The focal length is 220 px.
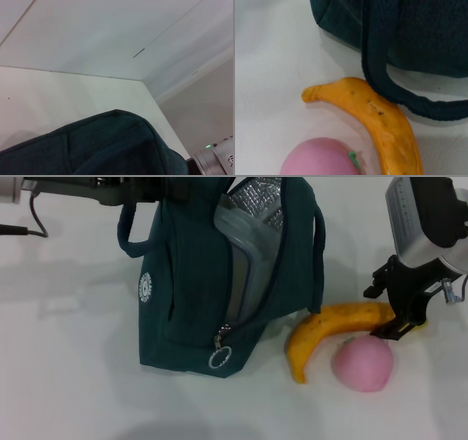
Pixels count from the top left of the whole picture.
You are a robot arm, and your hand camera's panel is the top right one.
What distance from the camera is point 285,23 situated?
0.243m

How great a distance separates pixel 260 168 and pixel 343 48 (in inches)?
5.45

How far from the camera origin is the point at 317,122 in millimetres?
210

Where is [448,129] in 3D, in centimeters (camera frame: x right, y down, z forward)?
(8.8, 3.9, 20.8)

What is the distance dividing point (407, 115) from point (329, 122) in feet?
0.244

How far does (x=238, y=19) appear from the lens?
24.2cm

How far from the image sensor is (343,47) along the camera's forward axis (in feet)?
0.771

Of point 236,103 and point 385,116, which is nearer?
point 385,116

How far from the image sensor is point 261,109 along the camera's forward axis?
0.697 feet

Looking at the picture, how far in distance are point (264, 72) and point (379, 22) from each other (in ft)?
0.507

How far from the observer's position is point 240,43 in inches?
9.18

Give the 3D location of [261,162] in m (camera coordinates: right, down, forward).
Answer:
(-0.083, 0.066, 0.199)

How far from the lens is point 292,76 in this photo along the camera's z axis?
22.3cm

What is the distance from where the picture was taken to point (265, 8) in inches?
9.78

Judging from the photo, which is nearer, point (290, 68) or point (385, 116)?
point (385, 116)

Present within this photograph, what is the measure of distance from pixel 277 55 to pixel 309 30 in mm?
44

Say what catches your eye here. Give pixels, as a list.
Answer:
- banana (380,123)
